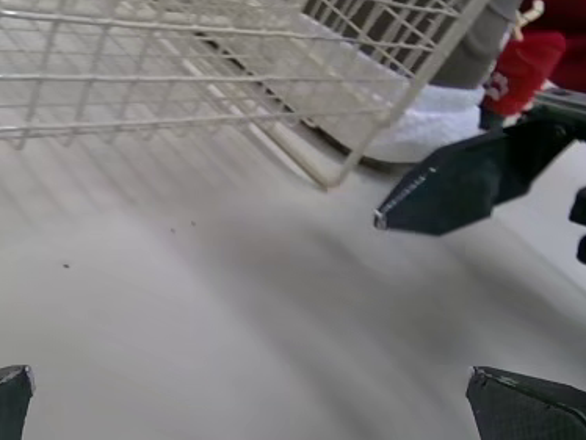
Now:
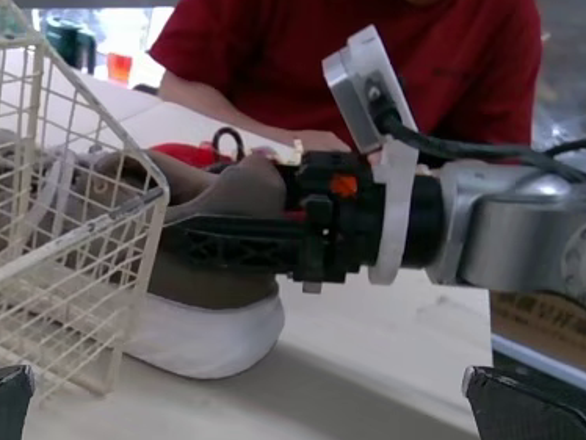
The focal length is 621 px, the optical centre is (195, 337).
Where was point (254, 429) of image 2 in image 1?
hidden
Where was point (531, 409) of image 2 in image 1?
on the gripper
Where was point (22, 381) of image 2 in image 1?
on the gripper
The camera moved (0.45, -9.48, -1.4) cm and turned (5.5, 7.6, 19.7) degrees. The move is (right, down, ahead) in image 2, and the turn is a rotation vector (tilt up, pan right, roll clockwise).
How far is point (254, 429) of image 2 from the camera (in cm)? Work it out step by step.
Same point in image 1: hidden, so can't triangulate
Depth ≈ 28.9 cm
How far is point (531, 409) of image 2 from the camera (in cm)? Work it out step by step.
Same point in image 1: it moves with the camera, so can't triangulate
Depth ≈ 8.1 cm
